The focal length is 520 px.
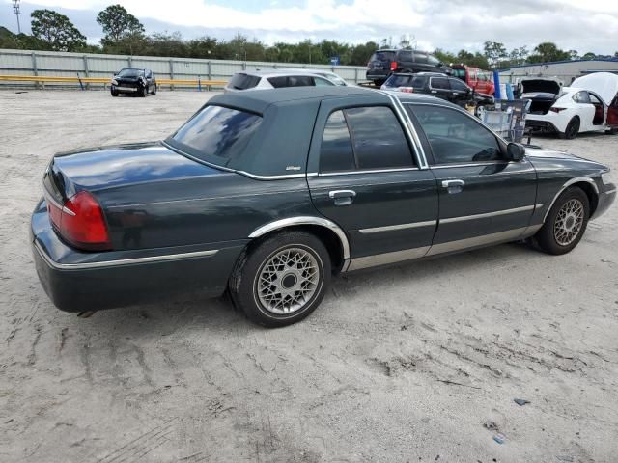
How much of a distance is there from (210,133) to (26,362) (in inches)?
78.2

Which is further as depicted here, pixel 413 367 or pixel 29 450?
pixel 413 367

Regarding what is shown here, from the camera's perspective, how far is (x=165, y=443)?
2559 mm

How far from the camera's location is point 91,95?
25469mm

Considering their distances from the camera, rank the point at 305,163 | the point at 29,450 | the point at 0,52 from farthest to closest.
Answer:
the point at 0,52 → the point at 305,163 → the point at 29,450

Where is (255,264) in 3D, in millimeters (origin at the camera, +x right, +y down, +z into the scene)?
(-349, 217, 3383)

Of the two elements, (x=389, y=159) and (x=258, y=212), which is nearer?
(x=258, y=212)

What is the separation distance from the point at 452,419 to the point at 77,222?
2353mm

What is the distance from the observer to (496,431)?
2727mm

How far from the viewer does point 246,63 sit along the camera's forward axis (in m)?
38.8

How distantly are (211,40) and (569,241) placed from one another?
67.3m

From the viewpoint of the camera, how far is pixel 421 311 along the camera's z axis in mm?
4031

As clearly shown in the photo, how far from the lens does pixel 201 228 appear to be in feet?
10.3

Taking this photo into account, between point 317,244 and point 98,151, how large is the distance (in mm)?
1809

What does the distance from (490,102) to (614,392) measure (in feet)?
56.6

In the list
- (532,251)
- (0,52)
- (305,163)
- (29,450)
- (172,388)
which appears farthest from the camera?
(0,52)

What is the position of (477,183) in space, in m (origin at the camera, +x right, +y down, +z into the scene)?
(1.40, -0.40, 4.30)

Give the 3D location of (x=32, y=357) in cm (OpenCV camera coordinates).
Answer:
(-172, 78, 322)

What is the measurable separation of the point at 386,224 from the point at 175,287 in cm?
161

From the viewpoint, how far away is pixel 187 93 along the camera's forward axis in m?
31.4

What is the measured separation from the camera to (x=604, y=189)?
17.6ft

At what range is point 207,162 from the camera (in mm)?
3582

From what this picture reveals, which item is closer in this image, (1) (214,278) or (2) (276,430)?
(2) (276,430)
